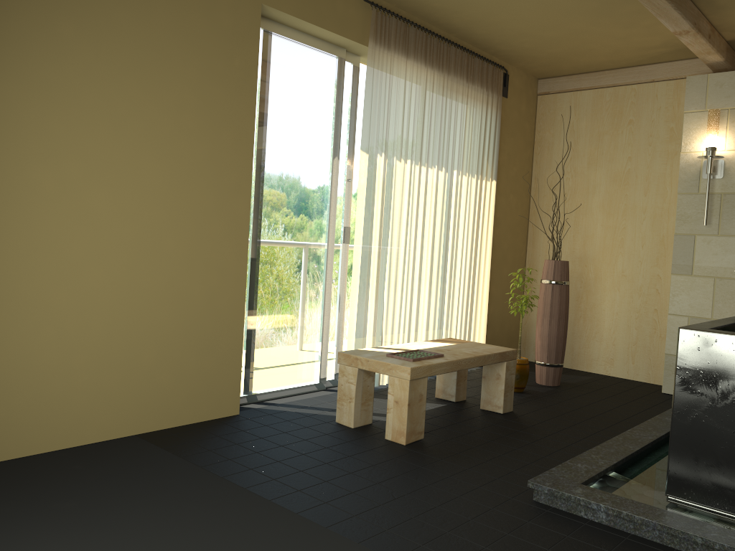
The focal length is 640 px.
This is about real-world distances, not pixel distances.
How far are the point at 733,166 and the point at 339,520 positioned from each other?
155 inches

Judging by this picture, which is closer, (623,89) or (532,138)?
(623,89)

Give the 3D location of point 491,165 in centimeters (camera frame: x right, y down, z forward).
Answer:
(105, -85, 541)

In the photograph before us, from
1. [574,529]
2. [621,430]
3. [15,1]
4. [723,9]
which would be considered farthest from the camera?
[723,9]

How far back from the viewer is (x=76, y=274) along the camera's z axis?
2.88 m

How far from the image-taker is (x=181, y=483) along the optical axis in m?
2.58

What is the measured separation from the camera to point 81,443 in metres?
2.95

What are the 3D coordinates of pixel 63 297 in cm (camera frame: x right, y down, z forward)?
(-136, 14, 284)

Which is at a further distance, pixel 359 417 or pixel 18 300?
pixel 359 417

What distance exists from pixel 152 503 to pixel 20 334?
0.96 meters

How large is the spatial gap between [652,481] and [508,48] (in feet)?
11.6

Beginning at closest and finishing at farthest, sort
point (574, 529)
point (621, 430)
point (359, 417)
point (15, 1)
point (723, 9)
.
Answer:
point (574, 529) → point (15, 1) → point (359, 417) → point (621, 430) → point (723, 9)

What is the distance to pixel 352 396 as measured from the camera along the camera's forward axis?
137 inches

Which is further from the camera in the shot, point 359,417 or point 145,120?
point 359,417

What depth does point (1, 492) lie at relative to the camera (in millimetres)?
2389

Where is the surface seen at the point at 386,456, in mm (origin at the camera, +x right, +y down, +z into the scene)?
(91, 916, 3055)

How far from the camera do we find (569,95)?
5786 mm

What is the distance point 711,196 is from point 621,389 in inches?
63.2

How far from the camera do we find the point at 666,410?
4.37m

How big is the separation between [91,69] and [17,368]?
135 cm

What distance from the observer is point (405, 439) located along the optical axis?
324 centimetres

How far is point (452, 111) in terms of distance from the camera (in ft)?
16.2

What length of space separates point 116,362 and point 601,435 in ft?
8.74
